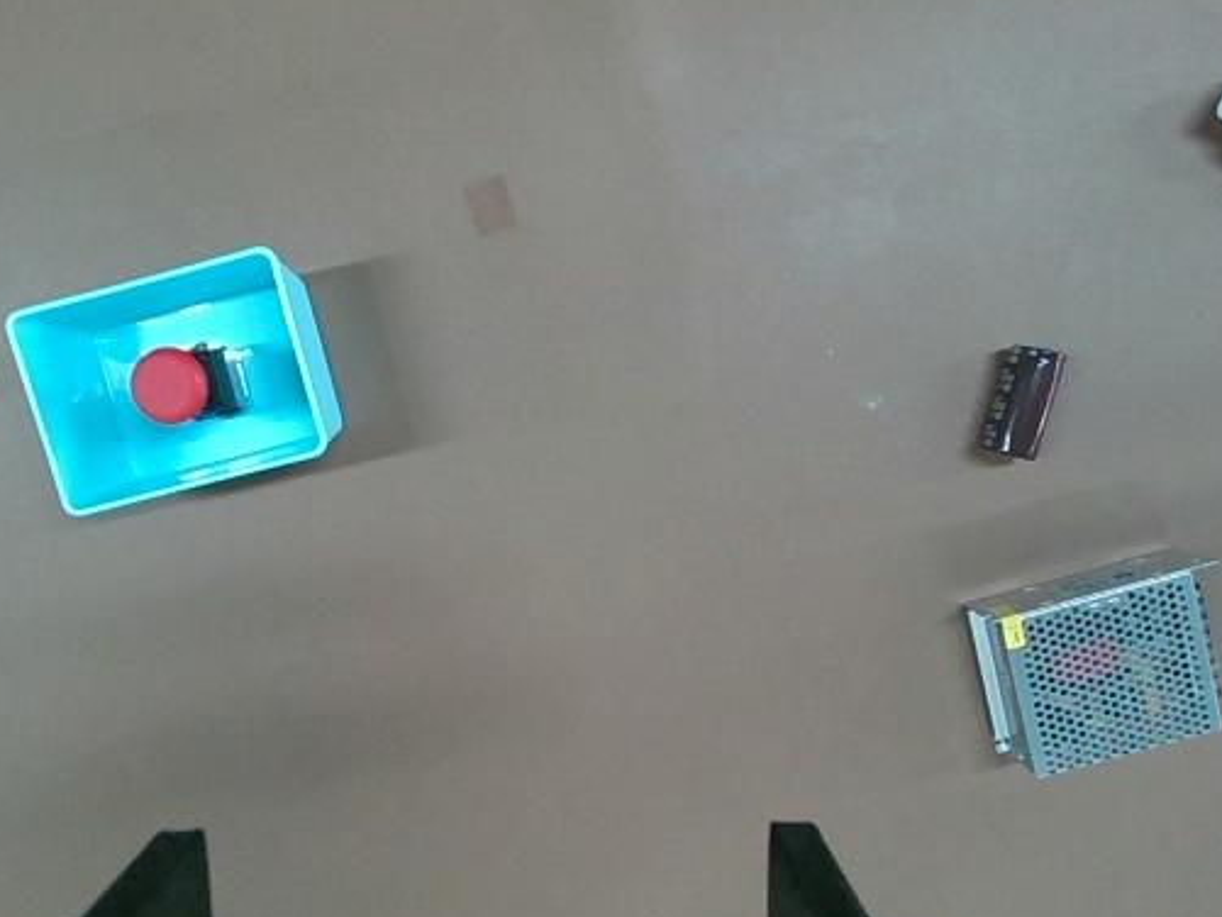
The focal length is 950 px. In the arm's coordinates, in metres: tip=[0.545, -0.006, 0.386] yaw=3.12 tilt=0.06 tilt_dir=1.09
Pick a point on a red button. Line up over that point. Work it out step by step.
Red button: at (169, 381)
Going straight down, the gripper lands at: (555, 500)
Offset right in the image ≈ -0.189 m
Offset up in the image ≈ 0.075 m
Image right, in the arm's axes = (cos(yaw), sin(yaw)) = (cos(3.12), sin(3.12)) = (-1.000, 0.022)
Image up, in the arm's axes = (-sin(yaw), cos(yaw)) = (-0.022, -1.000)
Move = offset right × image right + offset up × image up = -0.189 × (-1.000, 0.022) + 0.075 × (-0.022, -1.000) = (0.187, -0.079) m
New position = tip + move = (0.545, -0.006) + (0.187, -0.079) = (0.732, -0.085) m
Distance to move = √(0.187² + (-0.079)²) = 0.203 m
Lined up before moving (within 0.02 m)? 0.203 ≥ 0.02, so no
